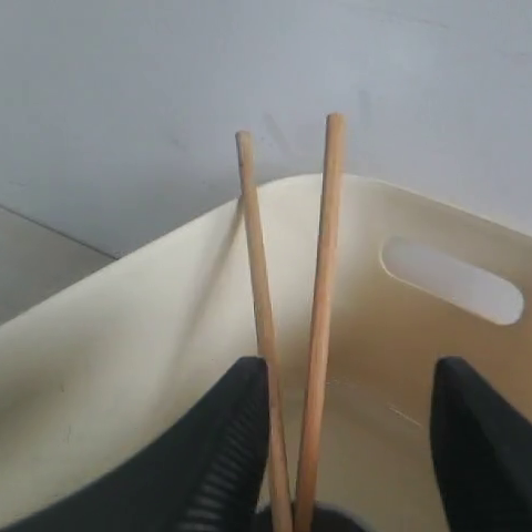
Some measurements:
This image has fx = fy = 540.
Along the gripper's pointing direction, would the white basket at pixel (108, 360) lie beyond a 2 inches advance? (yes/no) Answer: yes
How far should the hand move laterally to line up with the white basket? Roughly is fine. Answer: left: 4 inches
